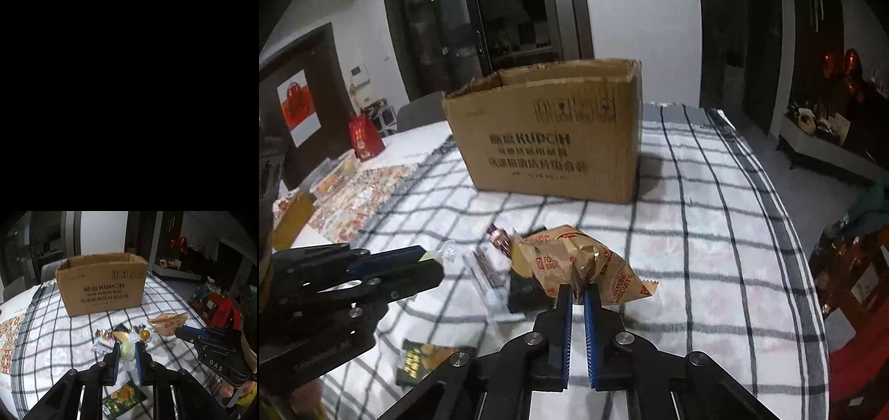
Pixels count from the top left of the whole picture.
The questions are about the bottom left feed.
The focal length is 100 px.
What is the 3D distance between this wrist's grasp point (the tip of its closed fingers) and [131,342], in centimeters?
0.8

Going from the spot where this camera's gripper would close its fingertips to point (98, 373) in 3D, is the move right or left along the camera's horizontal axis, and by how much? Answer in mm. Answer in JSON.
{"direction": "left", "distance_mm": 21}

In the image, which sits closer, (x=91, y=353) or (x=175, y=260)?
(x=91, y=353)

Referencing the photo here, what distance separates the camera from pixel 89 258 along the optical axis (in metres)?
0.274

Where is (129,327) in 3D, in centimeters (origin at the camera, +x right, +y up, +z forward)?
(0.6, -2.0, 26.8)

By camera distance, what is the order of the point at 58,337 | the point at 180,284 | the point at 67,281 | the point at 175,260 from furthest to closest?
the point at 180,284
the point at 175,260
the point at 58,337
the point at 67,281

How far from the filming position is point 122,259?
314mm

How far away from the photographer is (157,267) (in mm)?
2056

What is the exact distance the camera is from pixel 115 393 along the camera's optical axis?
5.70 inches

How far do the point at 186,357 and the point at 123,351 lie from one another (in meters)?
0.198

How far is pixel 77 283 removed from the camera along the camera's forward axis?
0.652ft

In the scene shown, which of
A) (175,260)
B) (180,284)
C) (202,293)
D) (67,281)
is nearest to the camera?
(67,281)

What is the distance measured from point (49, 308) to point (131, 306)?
12.39 inches

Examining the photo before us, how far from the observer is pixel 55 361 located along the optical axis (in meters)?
0.175

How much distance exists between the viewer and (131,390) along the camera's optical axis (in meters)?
0.154

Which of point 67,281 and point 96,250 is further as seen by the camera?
point 96,250

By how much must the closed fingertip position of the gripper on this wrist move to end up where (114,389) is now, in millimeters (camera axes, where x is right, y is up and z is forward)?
(-24, -102, 27)

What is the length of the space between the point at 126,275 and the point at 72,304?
16.4cm

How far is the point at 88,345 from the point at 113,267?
190 mm

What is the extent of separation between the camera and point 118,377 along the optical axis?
0.582 ft

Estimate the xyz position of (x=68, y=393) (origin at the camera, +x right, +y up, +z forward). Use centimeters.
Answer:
(-3.7, -4.6, 4.1)

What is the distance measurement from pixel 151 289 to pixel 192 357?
324 millimetres

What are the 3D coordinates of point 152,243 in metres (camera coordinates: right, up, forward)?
(0.677, 2.031, 1.969)

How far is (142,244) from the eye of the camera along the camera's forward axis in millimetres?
2445

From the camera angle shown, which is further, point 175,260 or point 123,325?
point 175,260

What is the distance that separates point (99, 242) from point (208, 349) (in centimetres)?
142.1

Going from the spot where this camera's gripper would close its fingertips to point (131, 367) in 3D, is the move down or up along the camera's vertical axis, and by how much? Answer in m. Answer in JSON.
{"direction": "down", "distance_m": 0.024}
